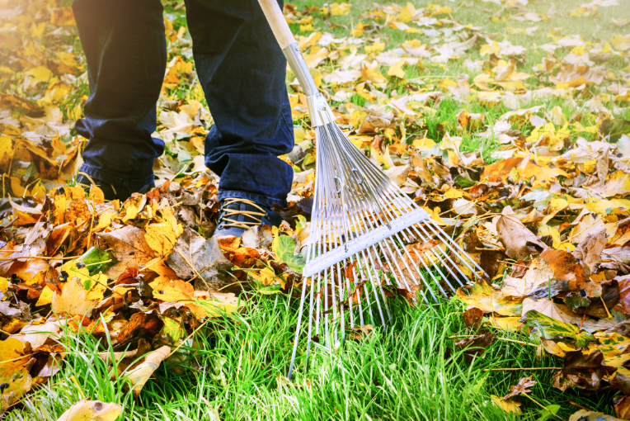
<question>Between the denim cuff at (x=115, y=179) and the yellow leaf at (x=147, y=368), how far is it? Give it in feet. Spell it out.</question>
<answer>Two feet</answer>
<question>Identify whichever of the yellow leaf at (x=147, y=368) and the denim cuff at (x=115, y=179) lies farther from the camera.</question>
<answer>The denim cuff</answer>
